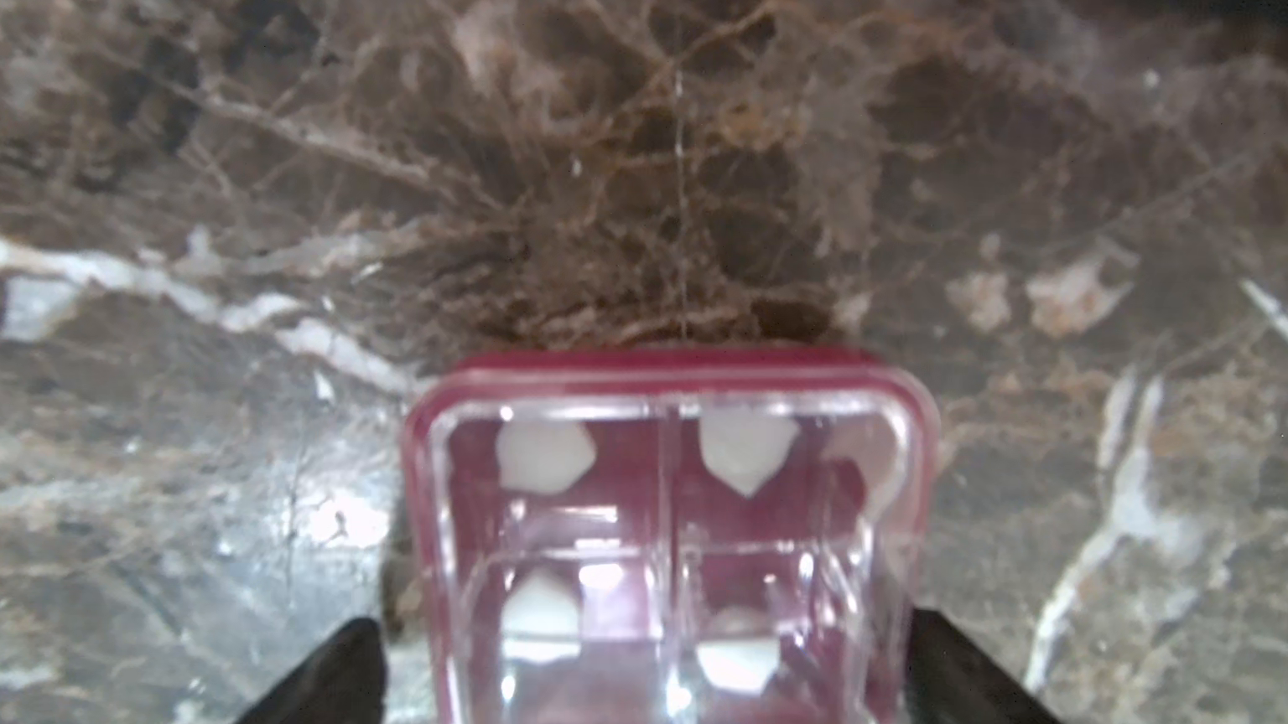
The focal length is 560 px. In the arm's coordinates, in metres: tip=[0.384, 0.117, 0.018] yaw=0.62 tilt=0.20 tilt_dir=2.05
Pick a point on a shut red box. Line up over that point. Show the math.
Shut red box: at (667, 522)
Where the gripper would land: (647, 645)
Offset right in the picture: about 0.004 m
Offset up in the picture: about 0.023 m
Picture right, in the arm's axes = (cos(yaw), sin(yaw)) = (cos(0.62), sin(0.62)) = (0.814, 0.581)
Picture up, in the arm's axes = (-sin(yaw), cos(yaw)) = (-0.581, 0.814)
Move = offset right * picture right + offset up * picture up = 0.004 * (0.814, 0.581) + 0.023 * (-0.581, 0.814) = (-0.010, 0.021) m
Target = tip + move = (0.384, 0.117) + (-0.010, 0.021) = (0.374, 0.138) m
Distance to move = sqrt((-0.010)^2 + 0.021^2) = 0.023 m
Lined up already (within 0.02 m)? 0.023 >= 0.02, so no
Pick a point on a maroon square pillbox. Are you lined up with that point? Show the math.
Maroon square pillbox: at (667, 583)
Where the gripper would land: (647, 645)
Offset right in the picture: about 0.004 m
Offset up in the picture: about 0.012 m
Picture right, in the arm's axes = (cos(yaw), sin(yaw)) = (cos(0.62), sin(0.62)) = (0.814, 0.581)
Picture up, in the arm's axes = (-sin(yaw), cos(yaw)) = (-0.581, 0.814)
Move = offset right * picture right + offset up * picture up = 0.004 * (0.814, 0.581) + 0.012 * (-0.581, 0.814) = (-0.004, 0.012) m
Target = tip + move = (0.384, 0.117) + (-0.004, 0.012) = (0.380, 0.129) m
Distance to move = sqrt((-0.004)^2 + 0.012^2) = 0.013 m
Lined up (within 0.02 m)? 0.013 < 0.02, so yes
